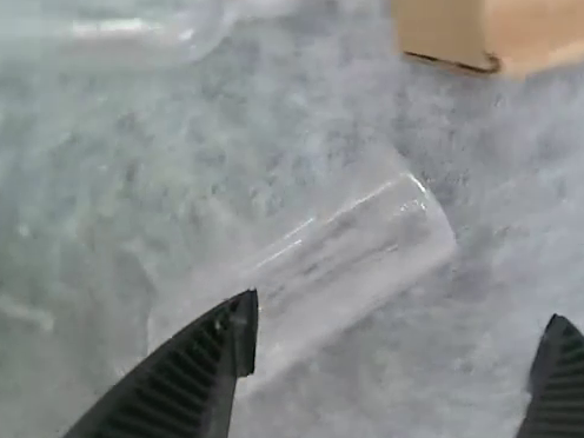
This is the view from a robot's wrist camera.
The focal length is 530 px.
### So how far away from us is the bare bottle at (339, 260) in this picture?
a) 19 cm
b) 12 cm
a

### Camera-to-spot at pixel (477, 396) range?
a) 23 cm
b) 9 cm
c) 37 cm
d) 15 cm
a

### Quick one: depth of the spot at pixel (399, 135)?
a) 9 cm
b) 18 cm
b

